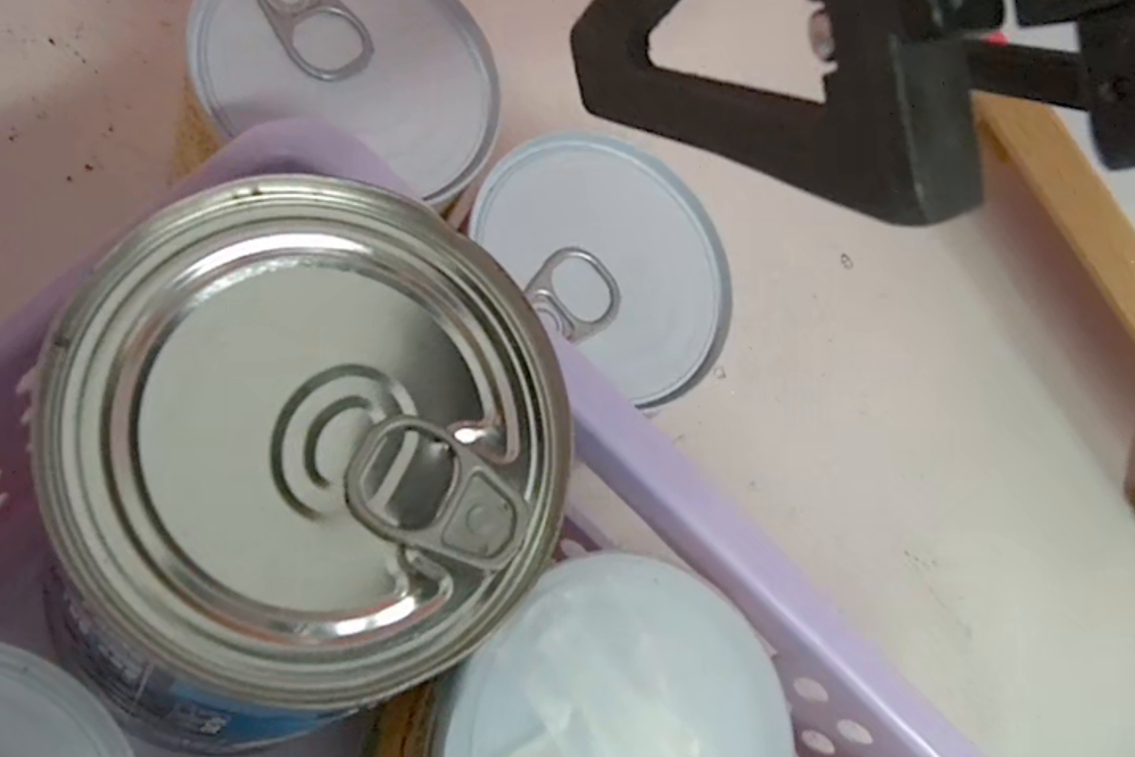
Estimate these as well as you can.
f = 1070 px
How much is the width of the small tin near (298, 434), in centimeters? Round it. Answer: The small tin near (298, 434): about 8 cm.
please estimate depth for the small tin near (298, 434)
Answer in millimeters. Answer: Close to 177 mm.
